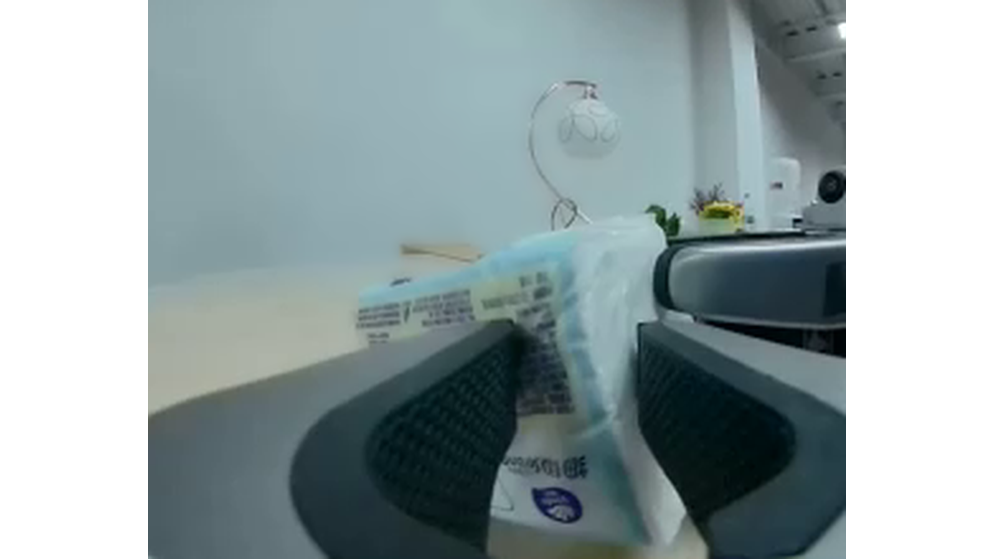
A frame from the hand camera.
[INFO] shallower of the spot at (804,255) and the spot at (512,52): The spot at (804,255)
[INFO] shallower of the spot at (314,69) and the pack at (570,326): The pack at (570,326)
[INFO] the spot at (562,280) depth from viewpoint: 100mm
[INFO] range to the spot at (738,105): 1916mm
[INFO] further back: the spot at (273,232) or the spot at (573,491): The spot at (273,232)
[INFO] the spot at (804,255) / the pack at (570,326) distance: 84mm
